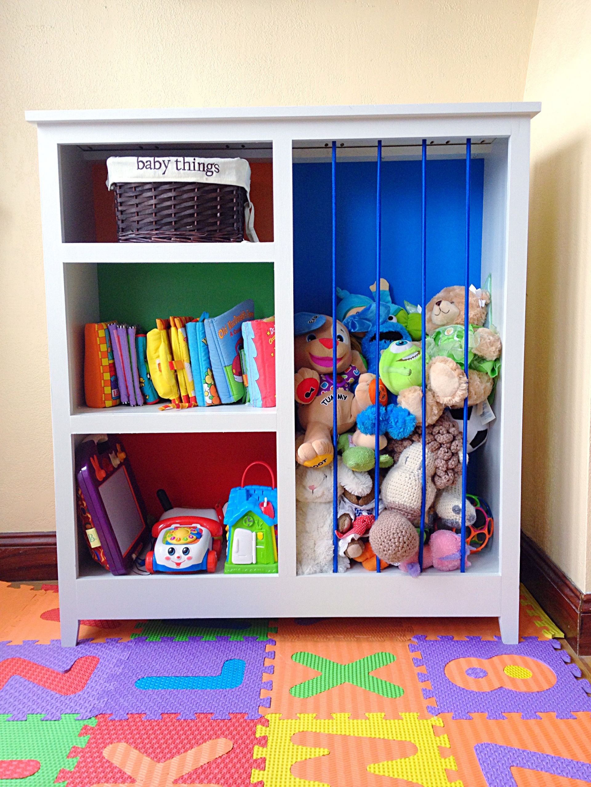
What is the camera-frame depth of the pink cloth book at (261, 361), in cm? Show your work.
Edges: (258, 319), (259, 407)
Physical size across the line of sight ≈ 21.9 cm
Size in pixels = √((259 - 258)² + (407 - 319)²) = 88 px
Focal length ≈ 610 px
Depth = focal length × physical size / size in pixels = 610 × 21.9 / 88 = 151.8 cm
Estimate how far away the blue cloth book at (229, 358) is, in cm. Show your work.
Edges: (230, 308), (230, 403)
Physical size across the line of sight ≈ 24.3 cm
Size in pixels = 403 - 308 = 95 px
Depth = focal length × physical size / size in pixels = 610 × 24.3 / 95 = 156.0 cm
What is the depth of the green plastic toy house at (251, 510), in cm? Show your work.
Edges: (252, 462), (254, 573)
Physical size across the line of sight ≈ 28.0 cm
Size in pixels = √((254 - 252)² + (573 - 462)²) = 111 px
Depth = focal length × physical size / size in pixels = 610 × 28.0 / 111 = 153.9 cm
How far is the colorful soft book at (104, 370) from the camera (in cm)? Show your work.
Edges: (95, 323), (103, 407)
Physical size across the line of sight ≈ 21.6 cm
Size in pixels = √((103 - 95)² + (407 - 323)²) = 84 px
Depth = focal length × physical size / size in pixels = 610 × 21.6 / 84 = 156.9 cm
